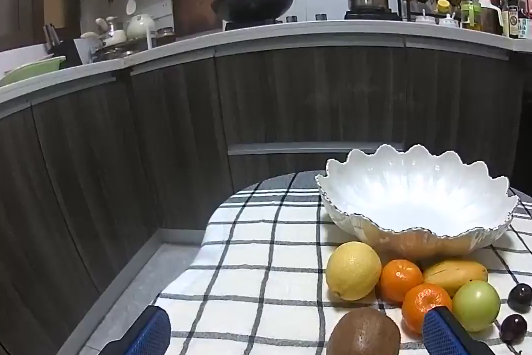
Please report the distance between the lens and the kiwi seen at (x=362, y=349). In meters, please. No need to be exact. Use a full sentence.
Looking through the camera, the kiwi seen at (x=362, y=349) is about 0.20 meters away.
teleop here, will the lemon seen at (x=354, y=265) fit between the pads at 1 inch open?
No
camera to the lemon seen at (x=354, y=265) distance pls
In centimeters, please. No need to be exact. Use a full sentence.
The depth of the lemon seen at (x=354, y=265) is 29 centimeters.
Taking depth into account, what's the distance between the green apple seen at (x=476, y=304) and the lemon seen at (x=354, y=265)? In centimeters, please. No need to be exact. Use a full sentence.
The distance separating the green apple seen at (x=476, y=304) and the lemon seen at (x=354, y=265) is roughly 12 centimeters.
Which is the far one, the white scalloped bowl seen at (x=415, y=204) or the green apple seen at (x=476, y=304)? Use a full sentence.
Between the white scalloped bowl seen at (x=415, y=204) and the green apple seen at (x=476, y=304), the greater distance from the camera belongs to the white scalloped bowl.
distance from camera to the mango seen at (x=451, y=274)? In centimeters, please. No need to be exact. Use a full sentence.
Looking through the camera, the mango seen at (x=451, y=274) is about 28 centimeters away.
